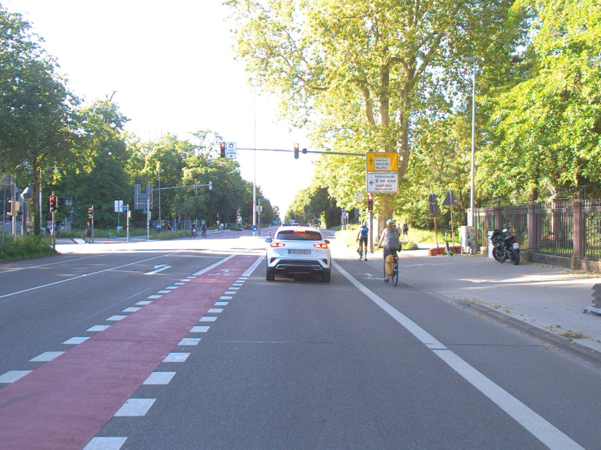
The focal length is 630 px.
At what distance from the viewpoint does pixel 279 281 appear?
17.3 meters

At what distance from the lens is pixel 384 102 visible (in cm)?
3887

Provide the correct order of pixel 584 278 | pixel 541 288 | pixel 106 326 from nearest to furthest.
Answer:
1. pixel 106 326
2. pixel 541 288
3. pixel 584 278

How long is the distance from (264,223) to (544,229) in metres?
41.3

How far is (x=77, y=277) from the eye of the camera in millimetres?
17754

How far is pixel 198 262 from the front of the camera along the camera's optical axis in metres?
24.7

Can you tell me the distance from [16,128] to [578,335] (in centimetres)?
2439

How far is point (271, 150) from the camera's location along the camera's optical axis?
35546mm

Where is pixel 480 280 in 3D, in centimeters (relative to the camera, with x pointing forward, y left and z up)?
(1729, -498, -146)

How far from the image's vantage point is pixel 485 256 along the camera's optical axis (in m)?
25.8

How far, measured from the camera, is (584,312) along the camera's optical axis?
1027cm

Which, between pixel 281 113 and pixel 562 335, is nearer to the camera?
pixel 562 335

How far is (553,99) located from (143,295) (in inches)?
541

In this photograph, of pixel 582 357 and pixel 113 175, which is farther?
pixel 113 175

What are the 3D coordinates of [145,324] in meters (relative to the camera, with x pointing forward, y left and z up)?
(9.58, 2.37, -1.45)

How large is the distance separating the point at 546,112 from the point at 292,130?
67.6 ft

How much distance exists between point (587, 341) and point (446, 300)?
218 inches

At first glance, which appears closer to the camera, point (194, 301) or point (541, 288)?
point (194, 301)

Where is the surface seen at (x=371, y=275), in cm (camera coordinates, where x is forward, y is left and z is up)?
(2048, -231, -156)

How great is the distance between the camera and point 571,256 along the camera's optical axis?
19.3 m

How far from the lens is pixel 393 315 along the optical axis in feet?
35.9

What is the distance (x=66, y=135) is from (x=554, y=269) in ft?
78.0

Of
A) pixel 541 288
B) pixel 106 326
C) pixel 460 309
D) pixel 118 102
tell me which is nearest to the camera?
pixel 106 326
